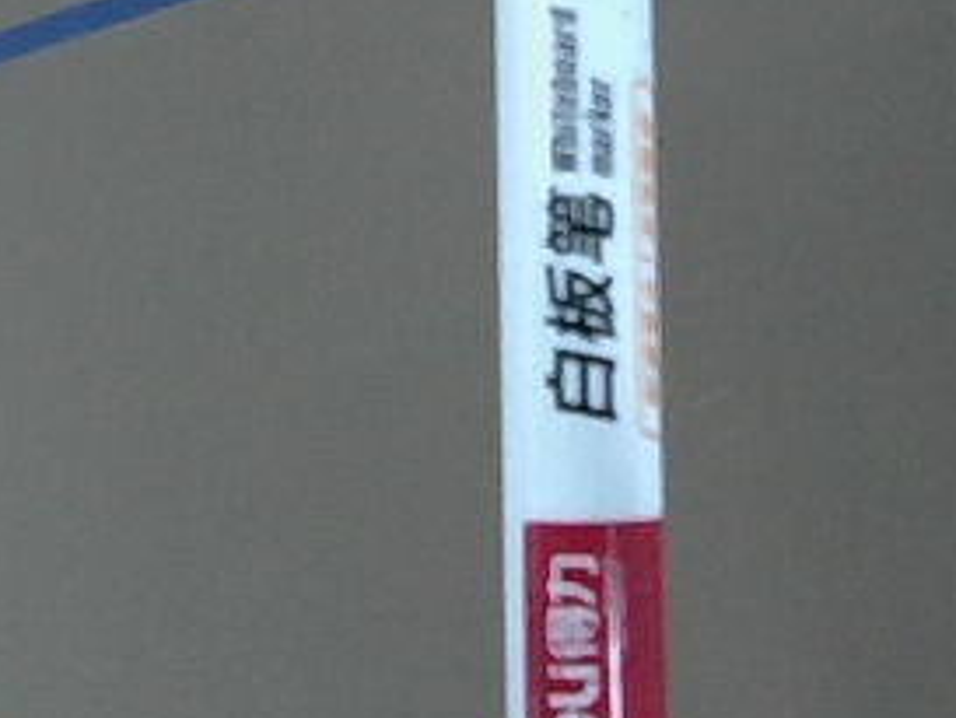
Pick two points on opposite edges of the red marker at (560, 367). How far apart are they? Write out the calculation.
Physical size ≈ 1.5 cm
Opposite edges: (502, 369), (660, 366)
Size in pixels = √((660 − 502)² + (369 − 366)²) = 158 px
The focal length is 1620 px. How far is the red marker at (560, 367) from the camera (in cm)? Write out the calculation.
Distance from the camera = focal length × physical size / size in pixels = 1620 × 1.5 / 158 = 15.4 cm
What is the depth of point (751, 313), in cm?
48.9
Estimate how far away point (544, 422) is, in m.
0.146
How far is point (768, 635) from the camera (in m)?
0.482
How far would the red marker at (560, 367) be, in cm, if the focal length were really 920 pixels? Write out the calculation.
Distance from the camera = focal length × physical size / size in pixels = 920 × 1.5 / 158 = 8.7 cm
